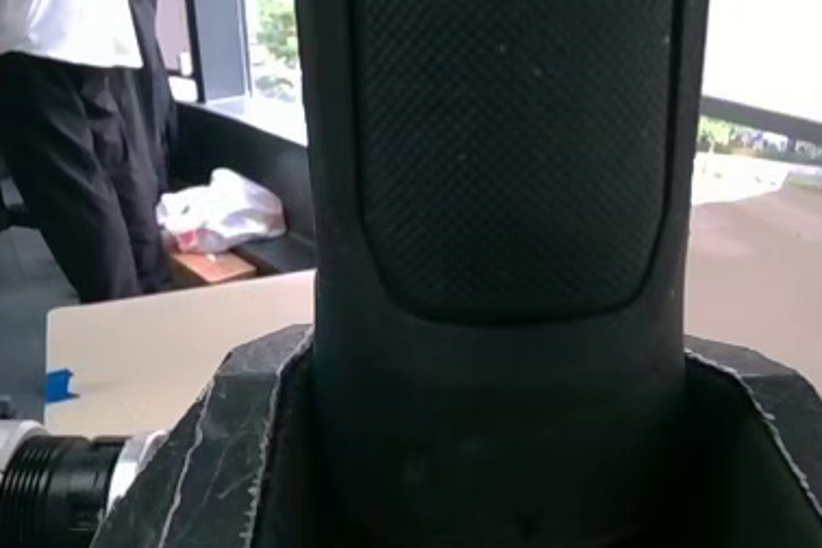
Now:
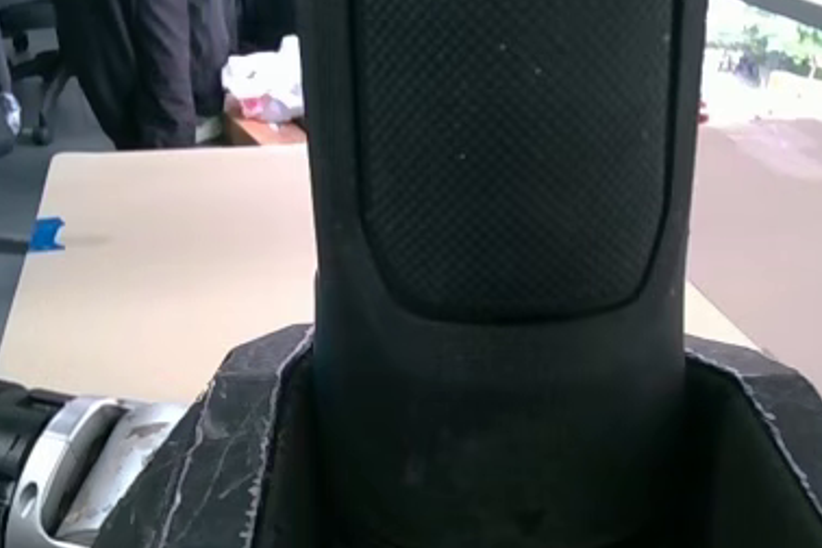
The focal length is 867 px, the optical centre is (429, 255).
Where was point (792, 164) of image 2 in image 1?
[712, 243]
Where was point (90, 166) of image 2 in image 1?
[83, 318]
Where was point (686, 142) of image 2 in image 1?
on the gripper
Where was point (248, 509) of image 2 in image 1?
on the gripper
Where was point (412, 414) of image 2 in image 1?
on the gripper
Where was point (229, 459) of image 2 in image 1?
on the gripper
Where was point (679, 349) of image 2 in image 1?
on the gripper
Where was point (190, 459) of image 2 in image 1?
on the gripper
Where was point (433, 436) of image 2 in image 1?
on the gripper
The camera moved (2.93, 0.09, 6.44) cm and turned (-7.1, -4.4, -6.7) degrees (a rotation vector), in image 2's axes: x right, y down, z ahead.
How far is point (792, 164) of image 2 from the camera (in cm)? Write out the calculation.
In image 1: (712, 243)
Lens distortion: small
Corrected for the turn = (712, 243) rotated by (7.1, 4.4, 6.7) degrees = (796, 172)
Disparity in y = 172 - 164 = 8 px, too small to triangulate
Estimated depth ≈ 70.4 cm
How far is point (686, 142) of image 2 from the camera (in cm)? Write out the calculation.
In image 1: it moves with the camera, so can't triangulate
Estimated depth ≈ 6.8 cm
